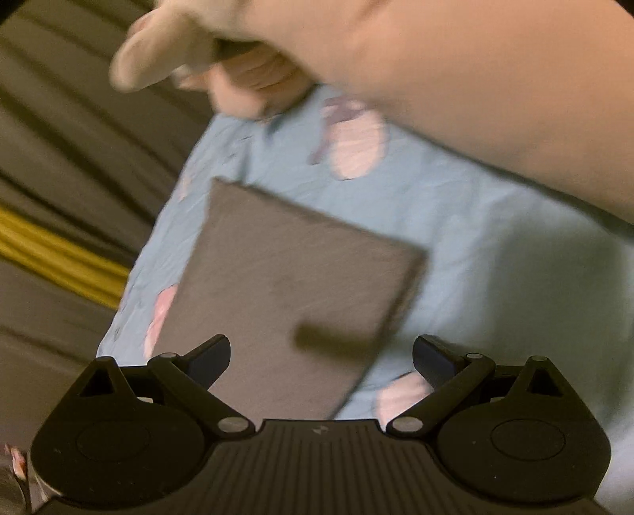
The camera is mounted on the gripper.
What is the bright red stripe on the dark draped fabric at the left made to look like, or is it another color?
The stripe is yellow, not red.
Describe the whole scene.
A grayish-brown piece of fabric lies on light blue bedding printed with pinkish shapes. A large, soft beige object stretches across the top, and dark fabric with a yellow stripe hangs at the left. Two black gripper fingers reach in from the bottom.
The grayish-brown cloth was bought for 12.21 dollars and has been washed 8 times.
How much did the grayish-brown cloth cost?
12.21 dollars
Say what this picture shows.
A gripper with two black fingers faces a flat grayish-brown cloth lying on light blue patterned bedding, with a large beige soft object above it.
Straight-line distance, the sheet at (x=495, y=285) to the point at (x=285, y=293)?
Approximately 135 mm
